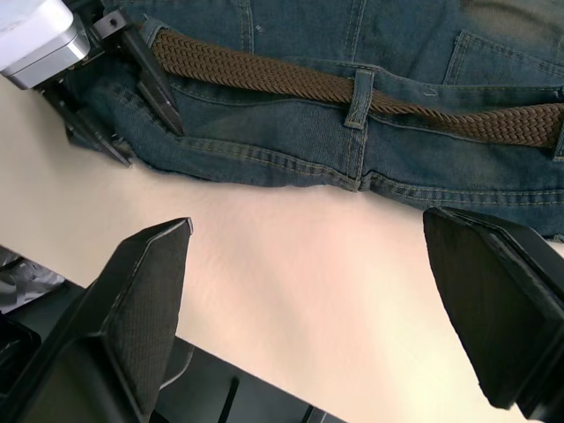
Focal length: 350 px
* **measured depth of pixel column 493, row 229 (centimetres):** 7.4
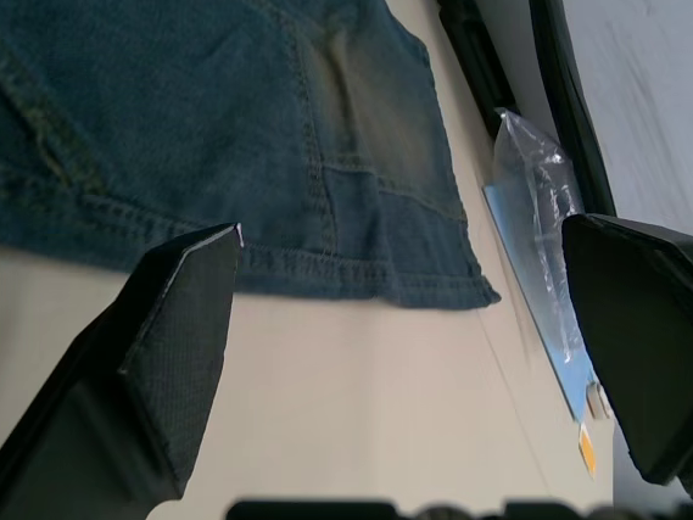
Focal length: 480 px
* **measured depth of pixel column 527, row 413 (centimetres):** 42.7
